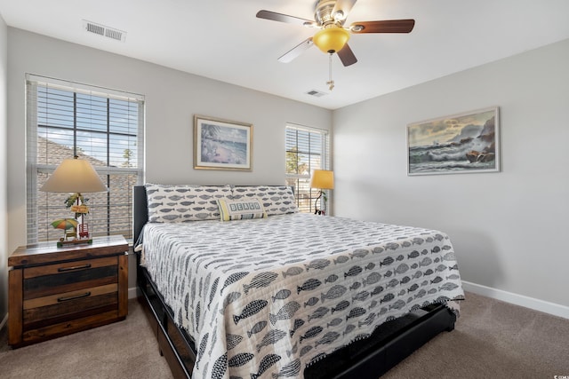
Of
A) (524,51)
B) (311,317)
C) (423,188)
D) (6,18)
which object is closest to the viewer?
(311,317)

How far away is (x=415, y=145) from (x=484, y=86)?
0.96 metres

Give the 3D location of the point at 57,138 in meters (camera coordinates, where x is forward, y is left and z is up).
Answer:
(2.55, 2.22, 0.50)

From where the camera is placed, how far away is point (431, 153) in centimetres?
342

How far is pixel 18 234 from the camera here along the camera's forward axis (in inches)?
92.3

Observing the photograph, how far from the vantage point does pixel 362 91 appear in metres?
3.86

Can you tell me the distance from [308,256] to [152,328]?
5.42 ft

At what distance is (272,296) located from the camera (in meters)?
1.08

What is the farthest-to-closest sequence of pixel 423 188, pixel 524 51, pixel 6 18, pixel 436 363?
pixel 423 188 → pixel 524 51 → pixel 6 18 → pixel 436 363

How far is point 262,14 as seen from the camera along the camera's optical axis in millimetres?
1754

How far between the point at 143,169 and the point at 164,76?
43.9 inches

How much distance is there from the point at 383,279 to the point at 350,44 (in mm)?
2213

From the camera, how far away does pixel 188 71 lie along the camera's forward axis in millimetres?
3191

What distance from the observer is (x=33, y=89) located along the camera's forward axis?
95.7 inches

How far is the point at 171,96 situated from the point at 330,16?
6.84ft

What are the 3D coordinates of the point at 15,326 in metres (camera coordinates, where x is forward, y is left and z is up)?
(1.86, 1.91, -0.97)

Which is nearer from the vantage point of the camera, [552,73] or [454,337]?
[454,337]

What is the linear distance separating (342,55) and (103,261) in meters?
2.67

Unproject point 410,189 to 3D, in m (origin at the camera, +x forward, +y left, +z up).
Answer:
(3.66, -1.76, 0.00)

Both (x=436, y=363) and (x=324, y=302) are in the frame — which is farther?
(x=436, y=363)

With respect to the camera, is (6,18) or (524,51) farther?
(524,51)

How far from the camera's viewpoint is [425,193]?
138 inches

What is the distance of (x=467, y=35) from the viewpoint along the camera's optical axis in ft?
7.88
